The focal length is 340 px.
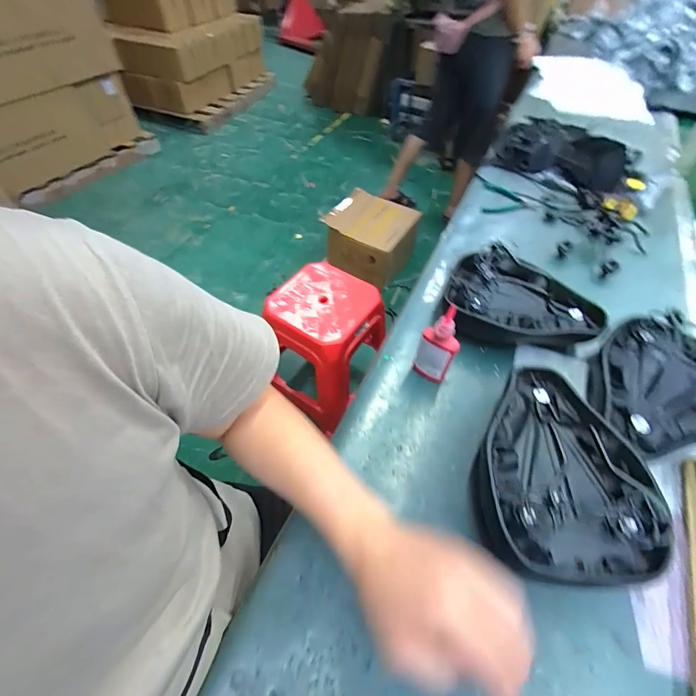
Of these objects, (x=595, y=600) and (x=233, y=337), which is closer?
(x=233, y=337)

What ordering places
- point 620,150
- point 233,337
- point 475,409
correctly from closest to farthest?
point 233,337
point 475,409
point 620,150

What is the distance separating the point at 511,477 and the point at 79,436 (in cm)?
42.8

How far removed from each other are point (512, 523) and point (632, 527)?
0.120 meters

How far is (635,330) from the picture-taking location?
56.1 centimetres

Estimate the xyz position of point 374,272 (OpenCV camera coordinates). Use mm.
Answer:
(132, -374, 1677)

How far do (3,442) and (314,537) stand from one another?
1.116 feet

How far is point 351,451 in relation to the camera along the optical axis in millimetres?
485

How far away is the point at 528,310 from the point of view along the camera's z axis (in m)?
0.599

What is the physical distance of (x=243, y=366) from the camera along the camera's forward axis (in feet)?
1.000

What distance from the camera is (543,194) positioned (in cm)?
94.0

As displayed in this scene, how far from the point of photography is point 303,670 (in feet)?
1.146

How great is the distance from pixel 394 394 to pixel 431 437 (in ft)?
0.291

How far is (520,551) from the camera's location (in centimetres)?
36.8

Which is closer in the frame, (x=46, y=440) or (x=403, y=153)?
(x=46, y=440)

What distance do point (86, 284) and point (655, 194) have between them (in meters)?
1.223

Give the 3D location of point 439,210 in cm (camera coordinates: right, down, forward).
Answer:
(61.4, -92.4, 227.7)

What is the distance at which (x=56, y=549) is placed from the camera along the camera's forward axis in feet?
0.552

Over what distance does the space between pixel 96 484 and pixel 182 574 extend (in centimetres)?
17.4

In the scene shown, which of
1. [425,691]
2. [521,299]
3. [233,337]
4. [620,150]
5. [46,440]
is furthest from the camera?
[620,150]

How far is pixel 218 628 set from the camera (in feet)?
1.181

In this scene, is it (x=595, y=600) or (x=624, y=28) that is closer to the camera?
(x=595, y=600)

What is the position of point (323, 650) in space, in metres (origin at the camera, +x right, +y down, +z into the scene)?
(-0.026, 0.320, 0.359)
